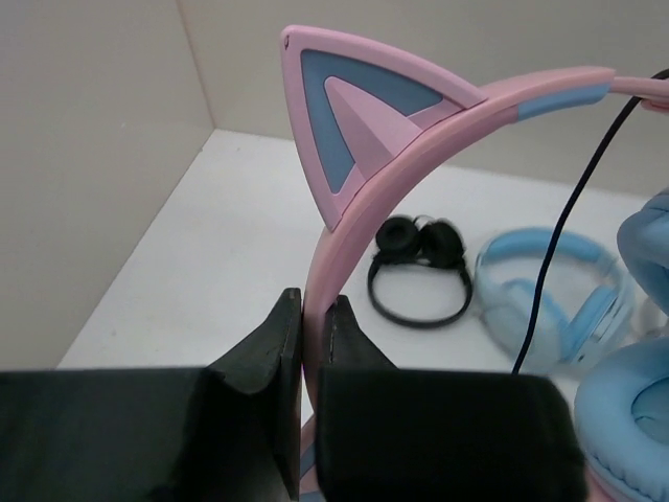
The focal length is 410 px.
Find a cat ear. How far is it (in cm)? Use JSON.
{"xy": [363, 96], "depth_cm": 10.2}
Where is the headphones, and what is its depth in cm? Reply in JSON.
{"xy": [433, 246], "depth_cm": 60.0}
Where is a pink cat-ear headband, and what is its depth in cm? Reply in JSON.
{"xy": [379, 115], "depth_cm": 10.3}
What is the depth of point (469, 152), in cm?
72.7
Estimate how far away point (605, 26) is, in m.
0.528
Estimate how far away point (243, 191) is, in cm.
72.4
